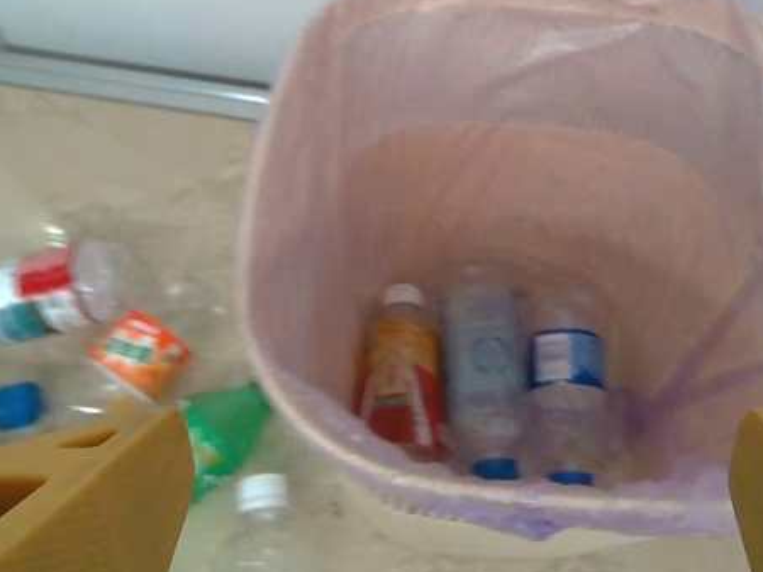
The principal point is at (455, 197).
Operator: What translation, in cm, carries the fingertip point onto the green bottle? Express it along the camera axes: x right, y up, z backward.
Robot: -15.2, -11.0, -34.1
